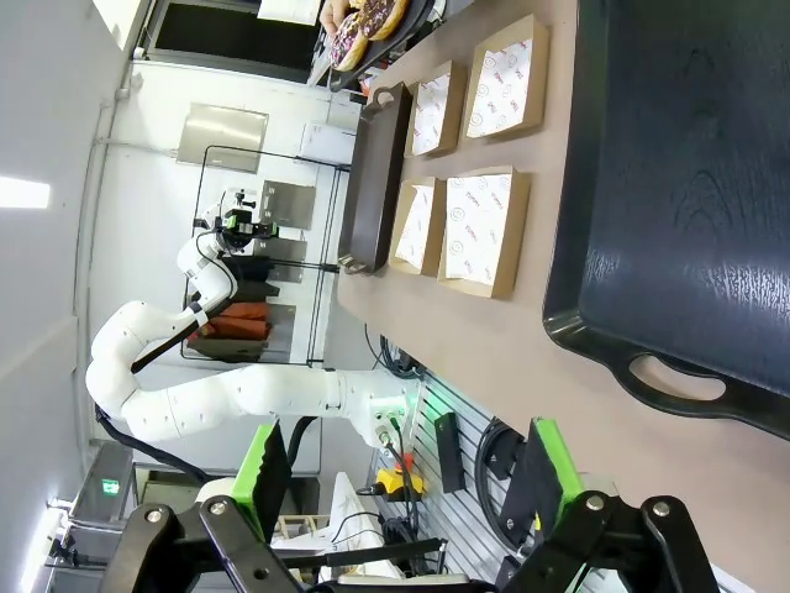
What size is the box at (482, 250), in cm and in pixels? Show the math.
Physical size ≈ 15.1 cm
Endpoints: (478, 295), (490, 168)
Apparent size = √((490 − 478)² + (295 − 168)²) = 128 px
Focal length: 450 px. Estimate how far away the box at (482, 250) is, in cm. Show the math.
Distance = focal length × physical size ÷ apparent size = 450 × 15.1 ÷ 128 = 53.1 cm
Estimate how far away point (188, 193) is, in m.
3.903
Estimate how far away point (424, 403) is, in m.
0.956
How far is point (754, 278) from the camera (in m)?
0.225
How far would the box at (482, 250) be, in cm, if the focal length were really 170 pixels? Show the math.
Distance = focal length × physical size ÷ apparent size = 170 × 15.1 ÷ 128 = 20.1 cm
